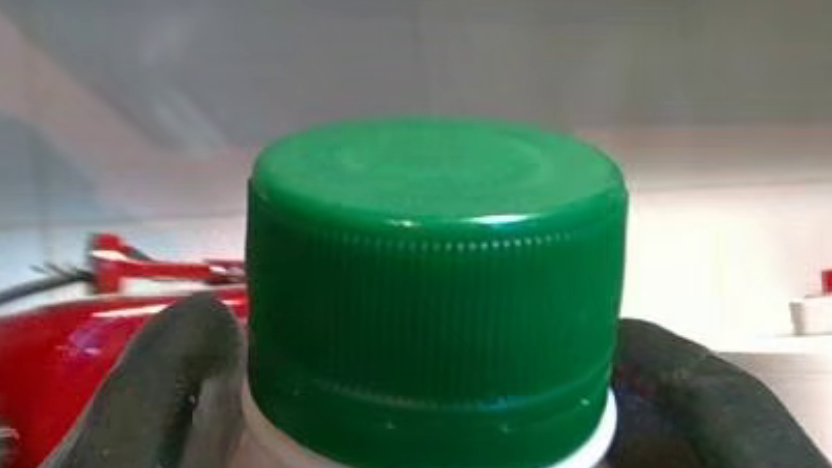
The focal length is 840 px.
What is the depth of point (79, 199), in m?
0.54
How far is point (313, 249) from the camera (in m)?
0.06
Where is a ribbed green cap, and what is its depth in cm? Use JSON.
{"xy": [435, 295], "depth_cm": 5.9}
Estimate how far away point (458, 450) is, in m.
0.06
